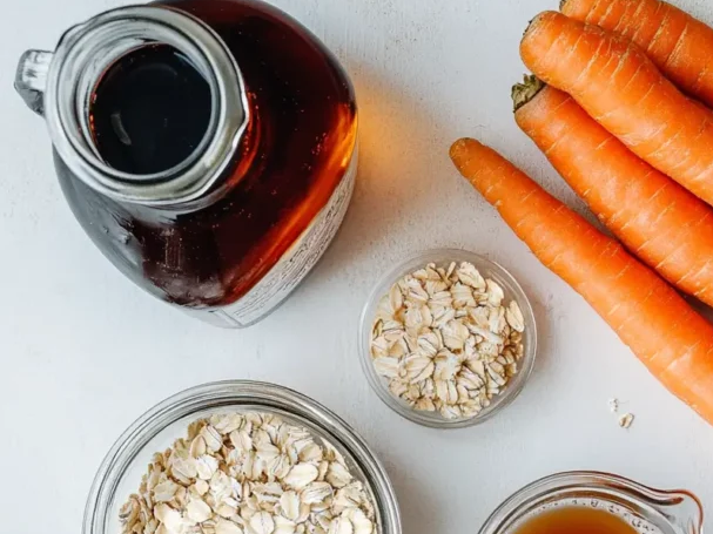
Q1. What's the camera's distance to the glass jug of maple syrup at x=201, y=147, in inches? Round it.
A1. 15 inches

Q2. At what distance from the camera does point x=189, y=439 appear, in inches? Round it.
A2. 18 inches

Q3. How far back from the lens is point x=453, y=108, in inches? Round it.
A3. 19 inches

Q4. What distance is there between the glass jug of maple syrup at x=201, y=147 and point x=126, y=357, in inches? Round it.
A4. 4 inches

